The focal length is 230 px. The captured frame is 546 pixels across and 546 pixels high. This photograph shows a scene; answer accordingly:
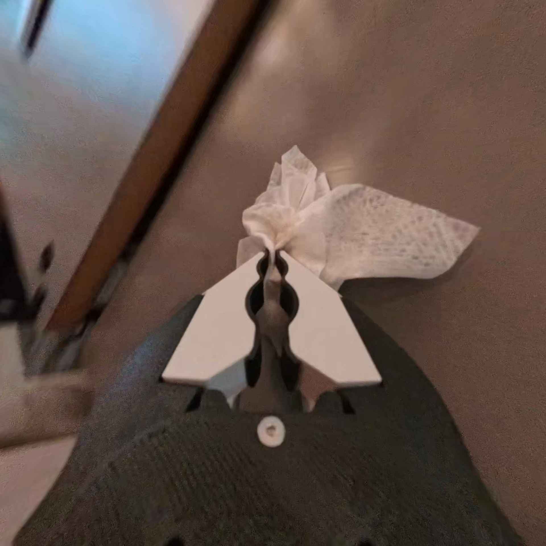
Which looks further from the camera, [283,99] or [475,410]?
[283,99]

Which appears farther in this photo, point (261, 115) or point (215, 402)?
point (261, 115)

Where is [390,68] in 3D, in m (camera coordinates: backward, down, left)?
(-0.140, -0.125, -0.072)

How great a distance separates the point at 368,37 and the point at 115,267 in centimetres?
30.8

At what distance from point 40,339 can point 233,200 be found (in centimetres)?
32.0

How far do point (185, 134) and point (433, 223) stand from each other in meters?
0.231

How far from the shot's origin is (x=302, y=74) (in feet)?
0.561

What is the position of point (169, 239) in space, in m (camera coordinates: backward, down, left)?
(-0.223, -0.033, 0.101)

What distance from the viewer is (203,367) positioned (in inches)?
2.65

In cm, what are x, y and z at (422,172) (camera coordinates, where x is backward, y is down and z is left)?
(-12.4, -5.4, -8.1)

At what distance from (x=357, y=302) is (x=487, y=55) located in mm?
142

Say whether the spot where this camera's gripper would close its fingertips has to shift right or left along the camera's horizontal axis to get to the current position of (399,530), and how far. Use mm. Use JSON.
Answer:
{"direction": "right", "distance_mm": 21}

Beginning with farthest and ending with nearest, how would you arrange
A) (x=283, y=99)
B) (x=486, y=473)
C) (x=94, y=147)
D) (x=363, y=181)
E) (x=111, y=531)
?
(x=94, y=147), (x=283, y=99), (x=363, y=181), (x=486, y=473), (x=111, y=531)

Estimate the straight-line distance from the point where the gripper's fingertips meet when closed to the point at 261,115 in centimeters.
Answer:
11.9

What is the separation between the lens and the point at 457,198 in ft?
0.379

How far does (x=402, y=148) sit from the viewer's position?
131mm

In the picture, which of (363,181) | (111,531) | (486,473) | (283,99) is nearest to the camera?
(111,531)

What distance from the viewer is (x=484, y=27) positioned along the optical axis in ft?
0.391

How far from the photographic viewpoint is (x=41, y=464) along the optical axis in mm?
215

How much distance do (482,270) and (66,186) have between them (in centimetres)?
41.2

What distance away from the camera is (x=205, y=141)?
0.214 metres

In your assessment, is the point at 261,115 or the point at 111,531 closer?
the point at 111,531

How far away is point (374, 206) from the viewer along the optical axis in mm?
125

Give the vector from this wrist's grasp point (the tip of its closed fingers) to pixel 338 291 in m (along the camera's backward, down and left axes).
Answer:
(0.015, 0.025, -0.040)

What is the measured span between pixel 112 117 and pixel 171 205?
12.8cm

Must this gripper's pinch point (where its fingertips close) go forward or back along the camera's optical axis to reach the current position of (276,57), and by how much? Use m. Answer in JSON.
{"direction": "forward", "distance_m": 0.033}

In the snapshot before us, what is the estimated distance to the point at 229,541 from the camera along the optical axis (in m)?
0.037
